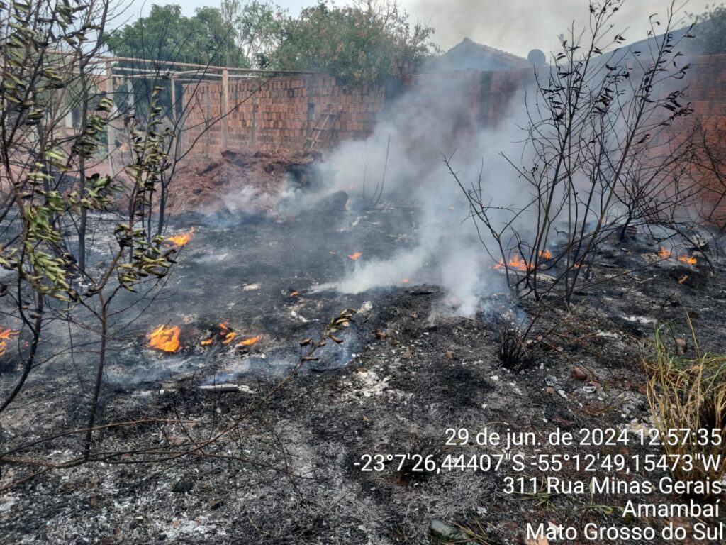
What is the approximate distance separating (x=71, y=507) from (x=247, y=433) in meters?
1.13

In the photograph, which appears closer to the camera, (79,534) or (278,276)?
(79,534)

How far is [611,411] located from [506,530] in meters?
1.63

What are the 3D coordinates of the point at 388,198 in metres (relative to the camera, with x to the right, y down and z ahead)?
(0.69, -1.96, 12.39)

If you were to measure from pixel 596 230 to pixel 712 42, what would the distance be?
43.9ft

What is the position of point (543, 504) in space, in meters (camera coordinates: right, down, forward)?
(1.11, 1.42, 2.87)

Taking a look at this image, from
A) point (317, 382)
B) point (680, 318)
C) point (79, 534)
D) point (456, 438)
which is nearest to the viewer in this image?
point (79, 534)

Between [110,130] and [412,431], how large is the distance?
14.6 metres

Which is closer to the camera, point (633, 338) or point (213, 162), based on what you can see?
point (633, 338)

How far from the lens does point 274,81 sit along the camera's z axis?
628 inches

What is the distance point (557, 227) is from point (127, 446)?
9054mm

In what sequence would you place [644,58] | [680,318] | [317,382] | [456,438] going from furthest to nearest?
[644,58]
[680,318]
[317,382]
[456,438]

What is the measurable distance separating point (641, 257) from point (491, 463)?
620 cm

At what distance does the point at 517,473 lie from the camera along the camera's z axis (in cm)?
311

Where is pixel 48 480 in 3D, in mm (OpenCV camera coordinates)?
(-1994, 1320, 2965)

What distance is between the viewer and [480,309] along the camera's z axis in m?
5.61

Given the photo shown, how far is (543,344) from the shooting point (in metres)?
4.59

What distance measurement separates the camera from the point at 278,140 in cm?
1627

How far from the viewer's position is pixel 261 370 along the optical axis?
4375mm

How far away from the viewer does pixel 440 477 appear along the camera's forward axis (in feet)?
10.1

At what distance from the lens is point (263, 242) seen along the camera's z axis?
29.3 ft

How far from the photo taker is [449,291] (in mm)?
6094

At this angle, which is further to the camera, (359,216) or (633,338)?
(359,216)
